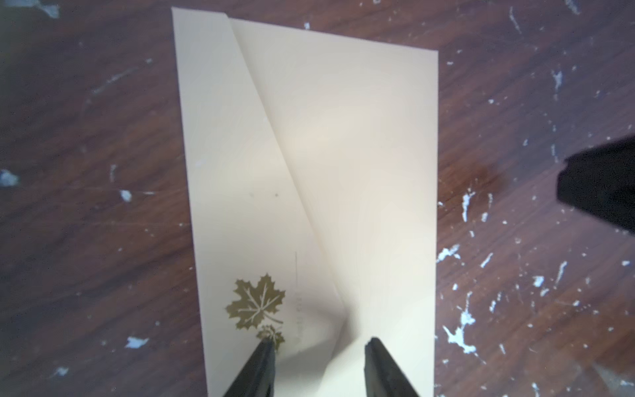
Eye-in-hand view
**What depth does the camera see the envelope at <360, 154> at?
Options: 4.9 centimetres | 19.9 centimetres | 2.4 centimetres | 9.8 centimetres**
9.8 centimetres

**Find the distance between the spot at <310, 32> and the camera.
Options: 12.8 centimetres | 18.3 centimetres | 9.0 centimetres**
9.0 centimetres

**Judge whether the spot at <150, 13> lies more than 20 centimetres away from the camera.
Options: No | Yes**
No

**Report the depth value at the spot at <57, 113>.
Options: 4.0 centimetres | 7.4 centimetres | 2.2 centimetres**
7.4 centimetres

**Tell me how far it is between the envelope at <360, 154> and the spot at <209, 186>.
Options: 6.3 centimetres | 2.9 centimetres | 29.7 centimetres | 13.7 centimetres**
6.3 centimetres

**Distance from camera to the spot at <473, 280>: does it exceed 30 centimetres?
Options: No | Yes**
No

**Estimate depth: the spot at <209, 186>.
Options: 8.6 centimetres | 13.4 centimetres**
8.6 centimetres

